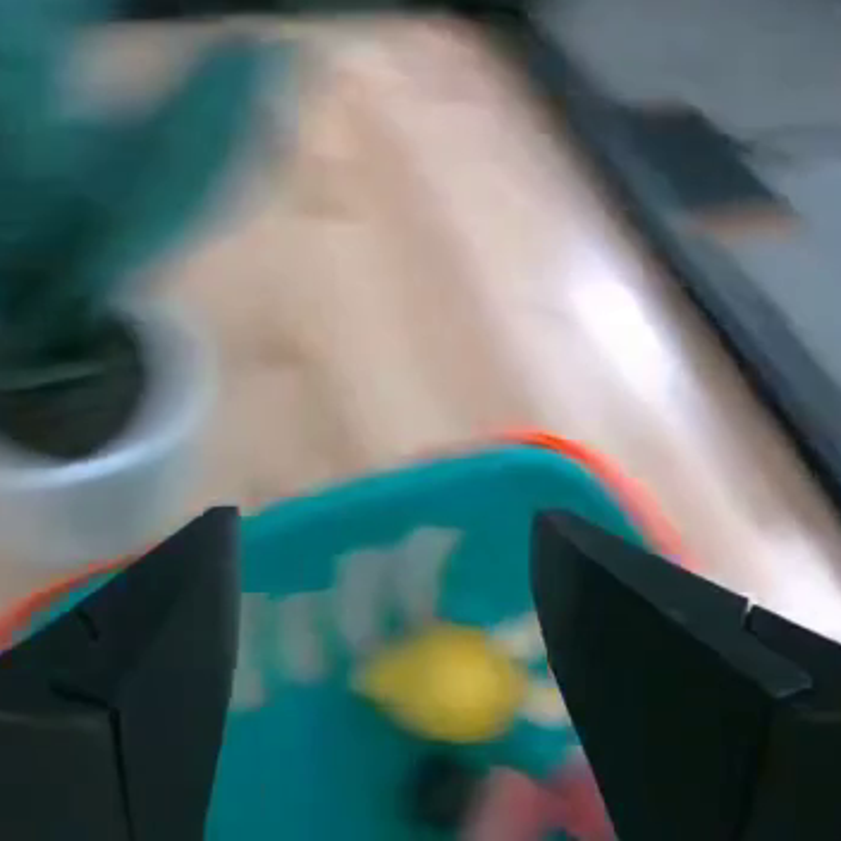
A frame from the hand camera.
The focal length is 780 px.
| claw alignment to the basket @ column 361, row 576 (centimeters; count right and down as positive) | -0.1, +10.8 |
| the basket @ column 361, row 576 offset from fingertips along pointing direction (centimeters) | 16.0 |
